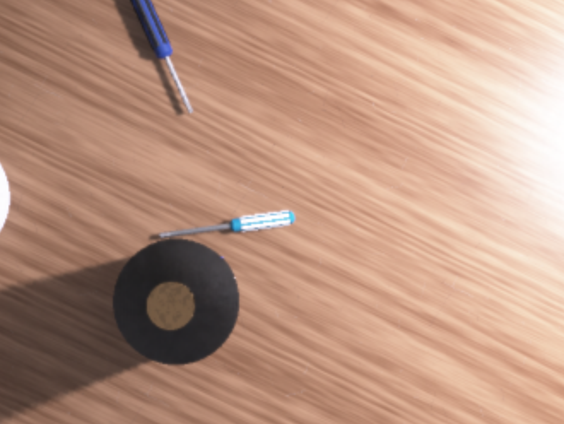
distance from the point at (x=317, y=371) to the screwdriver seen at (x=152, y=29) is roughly 33.7 centimeters
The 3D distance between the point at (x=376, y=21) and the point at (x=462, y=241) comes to 21.4 centimeters.
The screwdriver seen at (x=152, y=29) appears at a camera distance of 103.6 centimeters.
